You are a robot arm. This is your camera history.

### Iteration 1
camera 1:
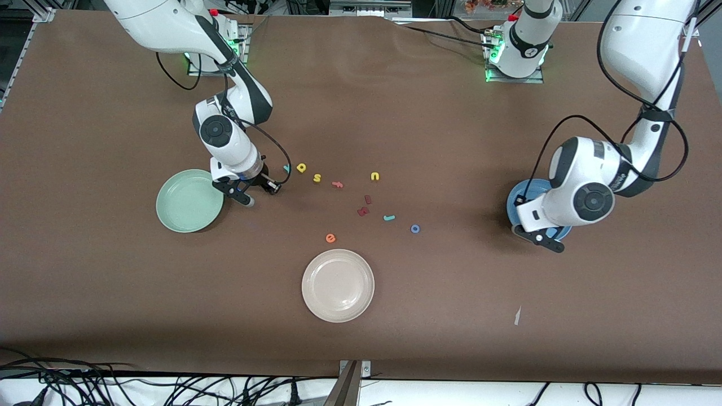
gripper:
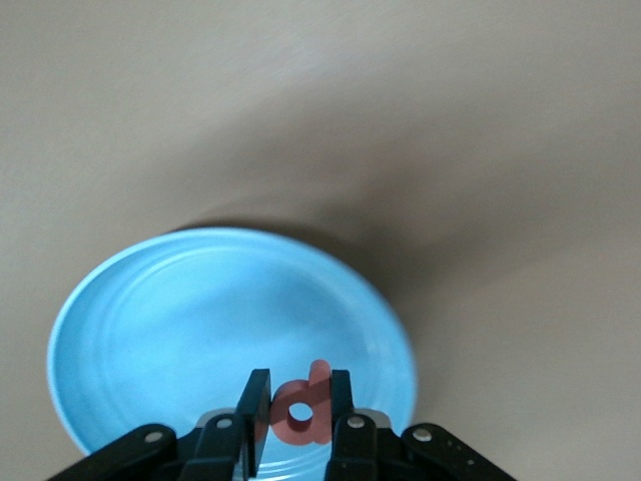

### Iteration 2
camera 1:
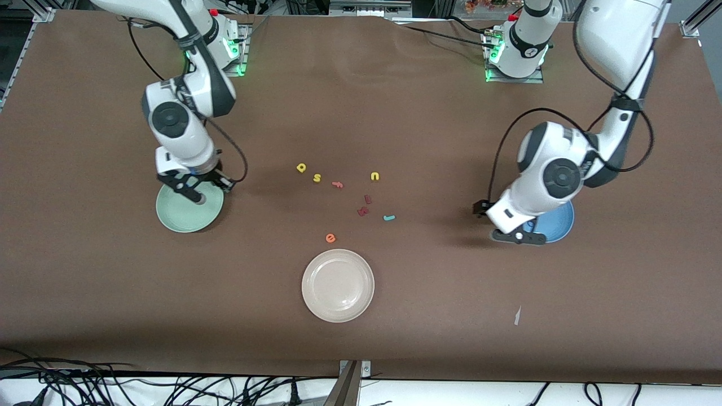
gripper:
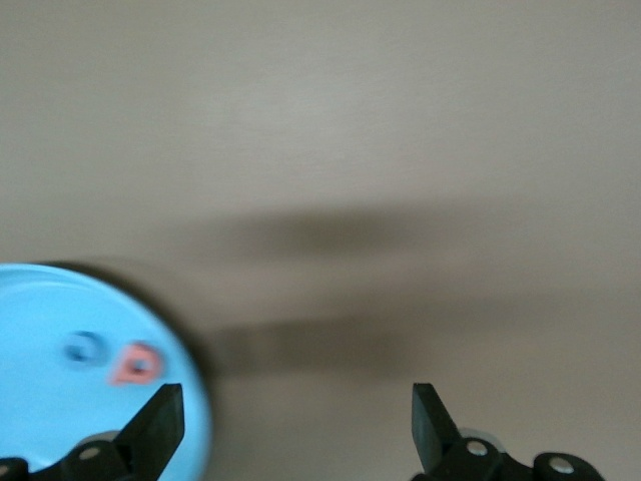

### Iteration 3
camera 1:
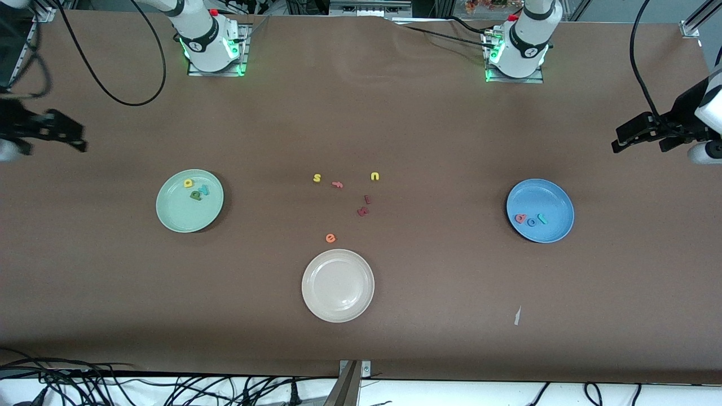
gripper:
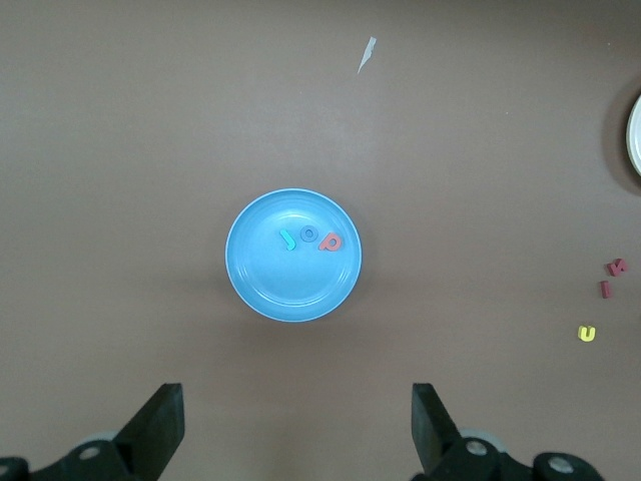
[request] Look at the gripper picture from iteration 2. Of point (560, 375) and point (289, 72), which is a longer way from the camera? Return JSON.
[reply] {"result": "point (560, 375)"}
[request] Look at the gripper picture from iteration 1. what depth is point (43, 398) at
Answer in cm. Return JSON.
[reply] {"result_cm": 23.8}
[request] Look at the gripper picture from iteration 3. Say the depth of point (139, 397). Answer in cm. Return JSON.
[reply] {"result_cm": 60.4}
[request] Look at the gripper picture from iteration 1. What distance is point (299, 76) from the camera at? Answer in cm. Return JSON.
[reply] {"result_cm": 17.6}
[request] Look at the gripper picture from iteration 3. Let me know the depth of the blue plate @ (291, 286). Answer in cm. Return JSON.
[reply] {"result_cm": 58.6}
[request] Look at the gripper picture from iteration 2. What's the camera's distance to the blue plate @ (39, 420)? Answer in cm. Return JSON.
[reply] {"result_cm": 25.3}
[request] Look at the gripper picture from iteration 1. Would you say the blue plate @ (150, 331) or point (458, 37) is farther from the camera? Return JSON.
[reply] {"result": "blue plate @ (150, 331)"}
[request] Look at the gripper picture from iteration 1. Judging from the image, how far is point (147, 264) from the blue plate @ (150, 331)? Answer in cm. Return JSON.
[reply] {"result_cm": 4.4}
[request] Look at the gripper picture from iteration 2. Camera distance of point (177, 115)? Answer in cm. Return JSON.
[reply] {"result_cm": 22.8}
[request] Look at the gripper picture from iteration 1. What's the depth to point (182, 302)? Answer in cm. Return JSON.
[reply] {"result_cm": 20.7}
